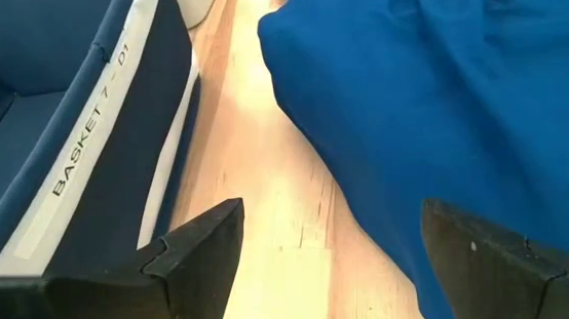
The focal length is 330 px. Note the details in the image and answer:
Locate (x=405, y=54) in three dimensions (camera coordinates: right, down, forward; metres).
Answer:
(0.060, -0.052, 0.160)

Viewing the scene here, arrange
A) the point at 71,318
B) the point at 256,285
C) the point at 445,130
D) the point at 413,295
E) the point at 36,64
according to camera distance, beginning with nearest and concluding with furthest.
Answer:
the point at 71,318 < the point at 445,130 < the point at 413,295 < the point at 256,285 < the point at 36,64

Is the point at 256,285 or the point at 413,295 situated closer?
the point at 413,295

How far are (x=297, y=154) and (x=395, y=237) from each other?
0.112m

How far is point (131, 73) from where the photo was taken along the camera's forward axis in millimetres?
195

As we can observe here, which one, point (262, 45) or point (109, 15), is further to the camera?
point (262, 45)

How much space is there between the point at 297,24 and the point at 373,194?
0.105m

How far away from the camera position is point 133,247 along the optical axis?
0.214 m

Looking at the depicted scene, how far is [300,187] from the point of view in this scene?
0.240m

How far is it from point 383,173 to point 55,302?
13.0 centimetres

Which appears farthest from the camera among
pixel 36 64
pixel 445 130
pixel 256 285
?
pixel 36 64

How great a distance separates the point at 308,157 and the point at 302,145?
0.013m

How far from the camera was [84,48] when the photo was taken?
0.321m

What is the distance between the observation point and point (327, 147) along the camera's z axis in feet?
0.655

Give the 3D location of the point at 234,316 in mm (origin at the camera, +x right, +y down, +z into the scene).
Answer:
(-31, 98, 209)

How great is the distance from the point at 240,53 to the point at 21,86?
246mm

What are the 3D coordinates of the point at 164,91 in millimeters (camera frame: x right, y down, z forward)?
(-85, -48, 241)

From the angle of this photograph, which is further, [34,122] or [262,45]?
[34,122]

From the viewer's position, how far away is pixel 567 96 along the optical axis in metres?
0.120

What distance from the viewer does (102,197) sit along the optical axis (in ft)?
0.592

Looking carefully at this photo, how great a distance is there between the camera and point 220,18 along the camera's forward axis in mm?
368

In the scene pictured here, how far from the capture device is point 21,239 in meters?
0.133

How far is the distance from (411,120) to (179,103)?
18.8cm
